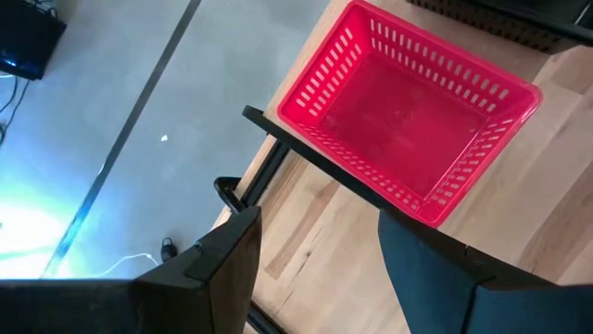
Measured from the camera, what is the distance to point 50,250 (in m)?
1.96

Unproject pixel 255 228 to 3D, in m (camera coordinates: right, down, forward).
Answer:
(-0.013, 0.018, 0.090)

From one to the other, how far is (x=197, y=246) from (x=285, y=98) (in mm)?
197

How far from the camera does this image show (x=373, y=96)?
0.28 metres

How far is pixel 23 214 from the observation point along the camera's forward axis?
2076 mm

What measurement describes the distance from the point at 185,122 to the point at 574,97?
5.317 feet

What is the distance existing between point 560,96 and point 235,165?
1319 millimetres

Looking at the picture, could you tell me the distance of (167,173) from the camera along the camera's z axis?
5.467ft

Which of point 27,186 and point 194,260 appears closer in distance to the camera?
point 194,260

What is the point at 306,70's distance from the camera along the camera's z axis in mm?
249

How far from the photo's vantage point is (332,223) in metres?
0.43

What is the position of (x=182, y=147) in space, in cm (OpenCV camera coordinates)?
(-64.0, -12.5, 164.4)

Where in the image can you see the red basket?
(407, 110)

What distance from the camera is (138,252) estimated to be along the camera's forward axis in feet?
5.54

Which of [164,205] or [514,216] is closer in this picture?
[514,216]

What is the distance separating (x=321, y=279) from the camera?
432mm

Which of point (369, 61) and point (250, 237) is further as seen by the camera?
point (369, 61)

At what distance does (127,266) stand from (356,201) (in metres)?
1.75
